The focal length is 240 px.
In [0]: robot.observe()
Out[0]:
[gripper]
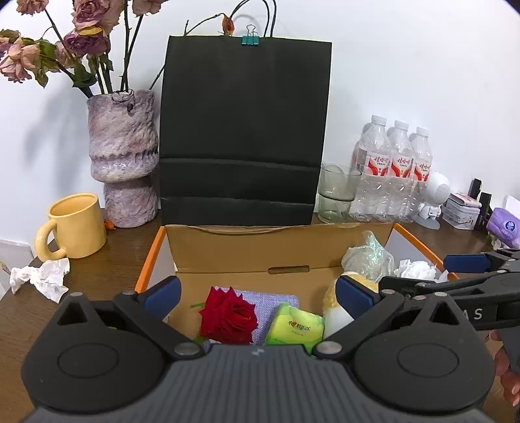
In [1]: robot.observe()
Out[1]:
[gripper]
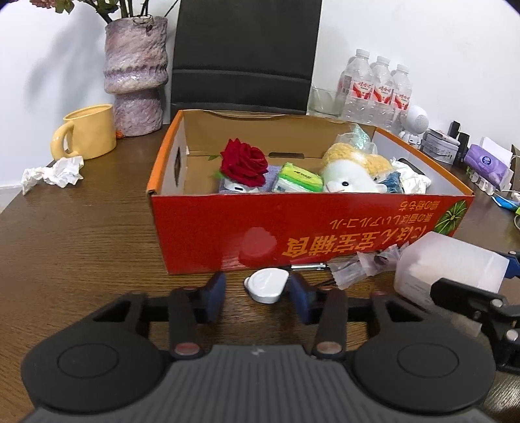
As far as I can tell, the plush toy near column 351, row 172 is 23.5 cm from the camera.
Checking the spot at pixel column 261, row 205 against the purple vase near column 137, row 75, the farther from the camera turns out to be the purple vase near column 137, row 75.
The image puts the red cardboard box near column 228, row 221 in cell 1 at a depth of 14.6 cm.
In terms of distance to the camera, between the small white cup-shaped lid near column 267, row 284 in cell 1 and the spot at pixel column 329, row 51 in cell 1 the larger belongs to the spot at pixel column 329, row 51 in cell 1.
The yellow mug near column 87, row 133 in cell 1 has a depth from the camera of 29.9 cm.
